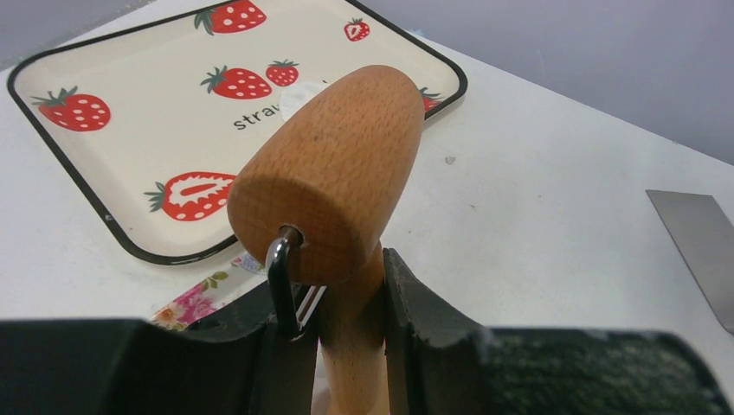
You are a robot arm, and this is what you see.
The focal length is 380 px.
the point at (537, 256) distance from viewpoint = 29 cm
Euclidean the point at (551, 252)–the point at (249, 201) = 28 cm
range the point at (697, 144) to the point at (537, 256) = 33 cm
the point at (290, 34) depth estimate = 42 cm
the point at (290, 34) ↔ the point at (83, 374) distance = 45 cm
